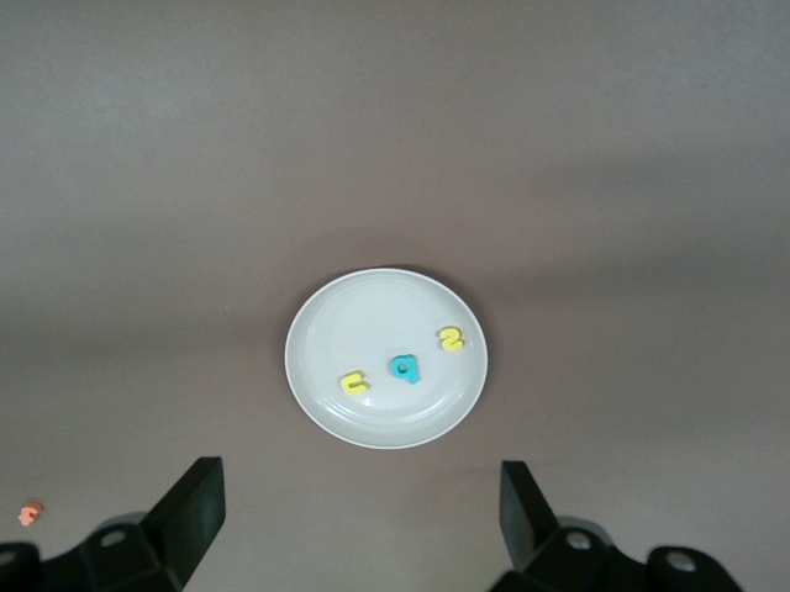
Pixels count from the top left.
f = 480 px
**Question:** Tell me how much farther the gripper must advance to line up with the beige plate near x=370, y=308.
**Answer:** 31.1cm.

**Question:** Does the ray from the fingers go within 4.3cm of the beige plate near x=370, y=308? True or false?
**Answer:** True

